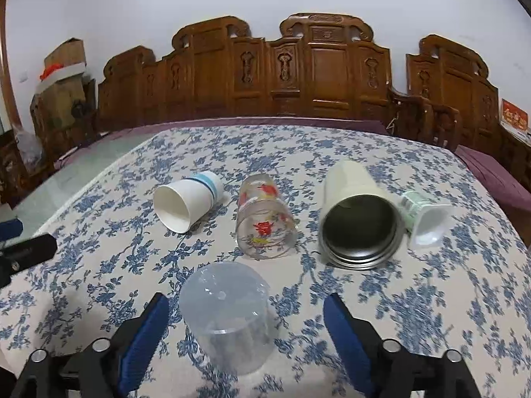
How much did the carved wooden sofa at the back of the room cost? The photo doesn't show what the sofa cost, so I can't tell.
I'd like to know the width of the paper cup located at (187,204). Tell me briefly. 2.3 in
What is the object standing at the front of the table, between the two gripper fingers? A clear plastic cup
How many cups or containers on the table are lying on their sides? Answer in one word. Four
